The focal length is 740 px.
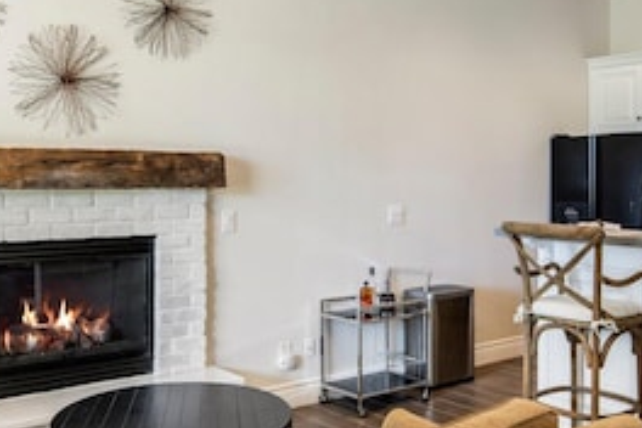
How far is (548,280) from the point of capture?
345cm

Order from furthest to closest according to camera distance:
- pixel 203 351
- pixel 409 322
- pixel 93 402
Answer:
pixel 409 322
pixel 203 351
pixel 93 402

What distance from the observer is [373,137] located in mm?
4911

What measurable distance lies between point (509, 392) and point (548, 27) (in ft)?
9.86

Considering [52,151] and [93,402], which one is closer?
[93,402]

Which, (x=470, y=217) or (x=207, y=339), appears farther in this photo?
(x=470, y=217)

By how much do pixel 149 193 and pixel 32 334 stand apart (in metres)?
0.91

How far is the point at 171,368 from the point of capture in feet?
13.1

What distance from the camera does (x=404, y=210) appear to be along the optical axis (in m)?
5.10

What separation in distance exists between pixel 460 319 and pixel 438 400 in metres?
0.58

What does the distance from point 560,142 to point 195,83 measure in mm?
3265

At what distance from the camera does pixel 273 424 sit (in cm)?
269

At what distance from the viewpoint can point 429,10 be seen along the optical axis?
205 inches

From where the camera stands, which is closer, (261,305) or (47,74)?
(47,74)

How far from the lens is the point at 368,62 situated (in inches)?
192

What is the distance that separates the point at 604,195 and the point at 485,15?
1673 millimetres

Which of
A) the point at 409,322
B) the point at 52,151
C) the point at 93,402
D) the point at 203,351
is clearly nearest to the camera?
the point at 93,402

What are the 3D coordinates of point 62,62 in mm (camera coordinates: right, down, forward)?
(-1268, -743, 3632)

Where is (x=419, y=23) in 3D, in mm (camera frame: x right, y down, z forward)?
(685, -1324, 5157)

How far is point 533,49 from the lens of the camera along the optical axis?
5925 millimetres

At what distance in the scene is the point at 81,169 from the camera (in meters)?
3.55

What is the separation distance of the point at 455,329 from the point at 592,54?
2972 mm

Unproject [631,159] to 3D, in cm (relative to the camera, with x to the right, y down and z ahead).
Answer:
(235, -41, 564)
